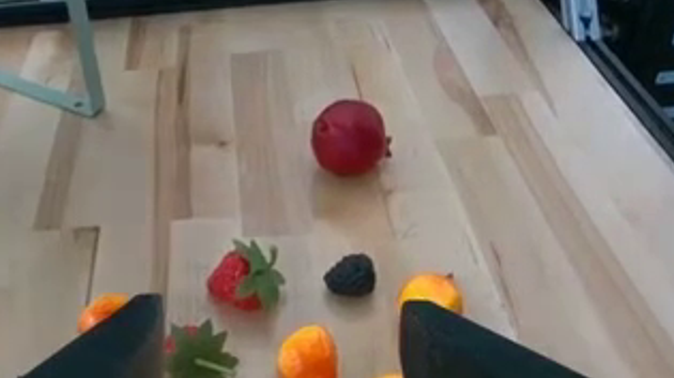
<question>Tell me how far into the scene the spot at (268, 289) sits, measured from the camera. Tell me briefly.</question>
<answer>Maybe 36.0 centimetres.</answer>
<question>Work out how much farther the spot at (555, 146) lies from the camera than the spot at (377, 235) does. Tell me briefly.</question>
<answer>Something like 7.0 centimetres.</answer>
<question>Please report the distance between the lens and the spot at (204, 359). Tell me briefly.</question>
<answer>Approximately 31.5 centimetres.</answer>
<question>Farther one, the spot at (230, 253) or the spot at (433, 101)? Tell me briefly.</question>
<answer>I'd go with the spot at (433, 101).</answer>
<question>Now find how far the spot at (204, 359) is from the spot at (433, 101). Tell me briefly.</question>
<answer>Best guess: 28.4 centimetres.</answer>
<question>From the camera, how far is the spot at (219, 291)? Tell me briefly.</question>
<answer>I'd estimate 36.4 centimetres.</answer>
